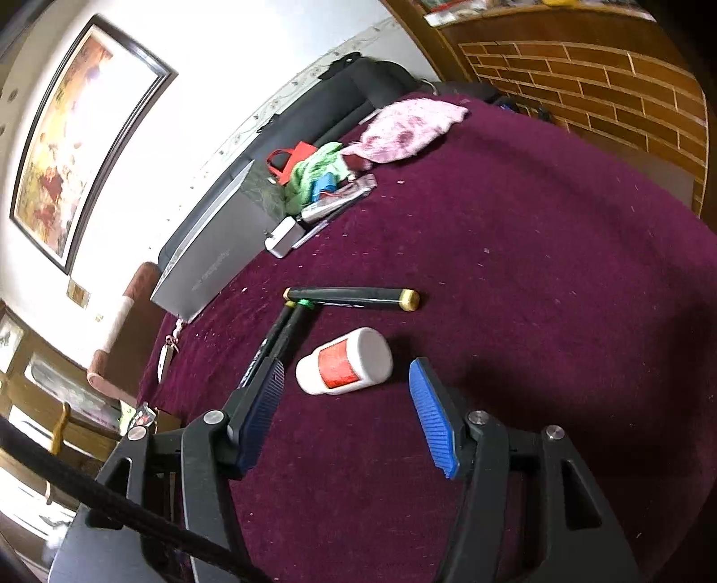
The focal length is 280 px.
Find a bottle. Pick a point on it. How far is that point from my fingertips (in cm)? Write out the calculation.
Where the fingertips would meet: at (347, 370), depth ≈ 12.9 cm
Bottle: at (354, 361), depth ≈ 14.4 cm
Forward = object depth - fingertip depth = 14.4 - 12.9 = 1.5 cm
Right of the fingertips ≈ 0.4 cm
Down from the fingertips ≈ -0.1 cm
Straight-line distance = √(forward² + right² + down²) = √(1.5² + 0.4² + (-0.1)²) = 1.6 cm
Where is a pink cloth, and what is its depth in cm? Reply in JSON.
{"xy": [407, 126], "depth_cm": 27.7}
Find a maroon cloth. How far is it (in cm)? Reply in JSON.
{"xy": [566, 282], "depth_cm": 11.7}
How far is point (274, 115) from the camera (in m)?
1.26
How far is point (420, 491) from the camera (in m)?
0.11
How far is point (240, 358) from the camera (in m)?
0.29
